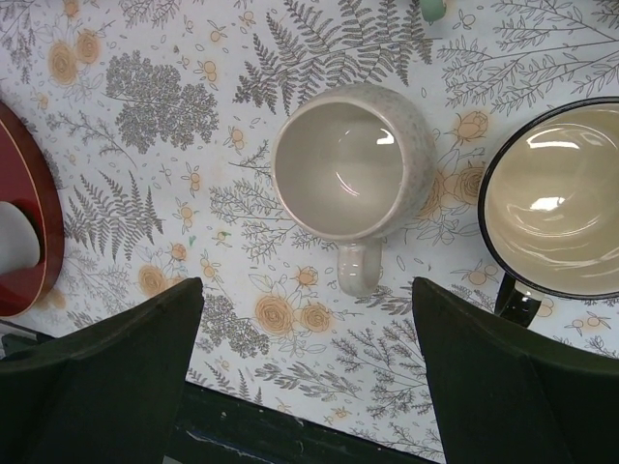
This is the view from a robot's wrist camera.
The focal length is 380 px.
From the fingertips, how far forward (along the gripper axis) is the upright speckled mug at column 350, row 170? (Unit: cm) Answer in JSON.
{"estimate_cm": 13.4}
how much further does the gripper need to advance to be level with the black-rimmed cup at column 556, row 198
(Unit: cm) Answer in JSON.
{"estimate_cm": 9.3}
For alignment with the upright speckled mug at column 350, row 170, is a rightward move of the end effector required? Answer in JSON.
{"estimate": true}
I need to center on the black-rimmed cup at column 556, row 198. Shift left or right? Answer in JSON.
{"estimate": "right"}
